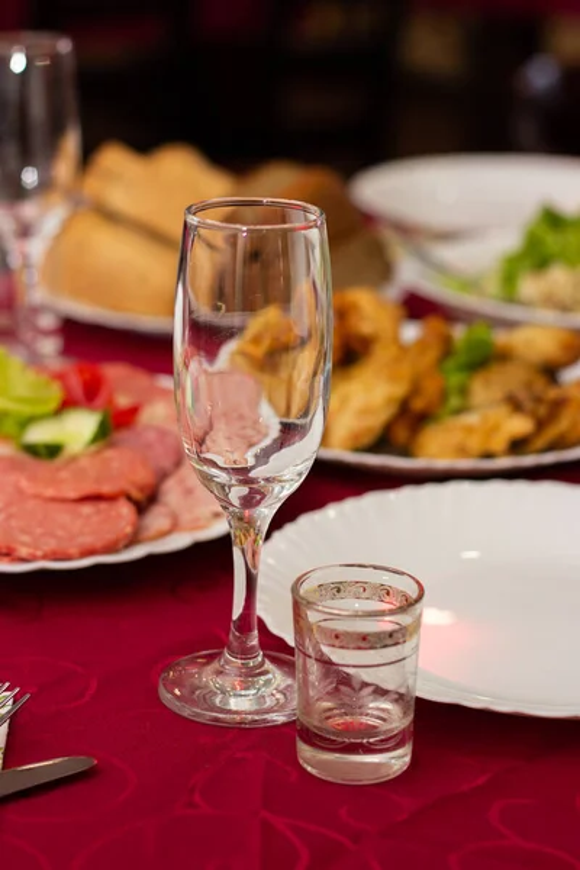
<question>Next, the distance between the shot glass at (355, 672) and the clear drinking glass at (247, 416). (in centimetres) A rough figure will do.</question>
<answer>Best guess: 10 centimetres.</answer>
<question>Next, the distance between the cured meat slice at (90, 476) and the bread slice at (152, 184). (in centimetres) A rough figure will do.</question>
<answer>Best guess: 50 centimetres.</answer>
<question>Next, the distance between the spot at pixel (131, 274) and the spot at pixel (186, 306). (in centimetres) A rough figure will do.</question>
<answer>Best guess: 55 centimetres.</answer>
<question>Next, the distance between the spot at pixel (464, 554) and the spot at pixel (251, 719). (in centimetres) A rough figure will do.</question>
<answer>Best guess: 17 centimetres.</answer>
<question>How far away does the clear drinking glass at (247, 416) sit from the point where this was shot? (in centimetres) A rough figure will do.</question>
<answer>I'd estimate 72 centimetres.</answer>
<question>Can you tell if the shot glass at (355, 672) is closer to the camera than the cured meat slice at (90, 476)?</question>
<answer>yes</answer>
